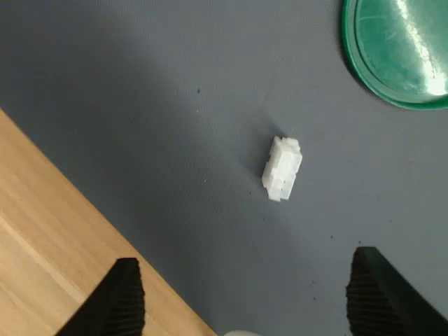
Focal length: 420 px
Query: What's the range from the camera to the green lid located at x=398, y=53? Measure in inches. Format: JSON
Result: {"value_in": 7.7}
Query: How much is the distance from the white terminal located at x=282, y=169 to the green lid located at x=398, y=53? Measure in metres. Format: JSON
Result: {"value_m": 0.075}
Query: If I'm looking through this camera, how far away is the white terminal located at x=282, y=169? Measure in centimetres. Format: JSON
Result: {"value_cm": 19.7}
